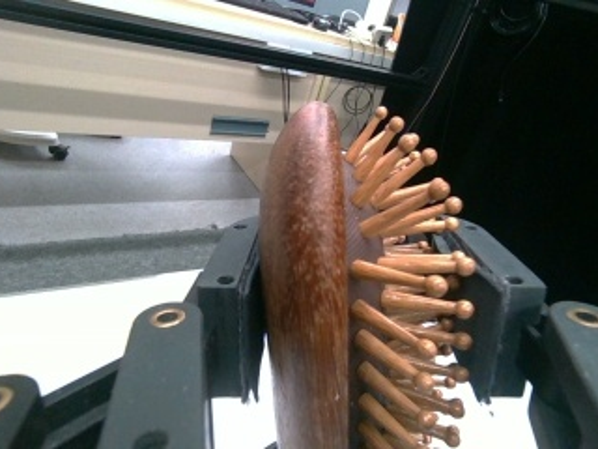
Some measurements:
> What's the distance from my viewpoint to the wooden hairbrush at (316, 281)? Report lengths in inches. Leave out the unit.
2.7
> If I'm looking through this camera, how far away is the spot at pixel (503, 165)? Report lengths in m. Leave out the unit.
1.282
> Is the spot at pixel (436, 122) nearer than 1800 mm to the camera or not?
Yes.
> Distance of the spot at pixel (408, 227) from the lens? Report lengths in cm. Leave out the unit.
9.5
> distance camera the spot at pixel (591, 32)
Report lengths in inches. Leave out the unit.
39.8
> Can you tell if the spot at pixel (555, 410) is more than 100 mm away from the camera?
No.
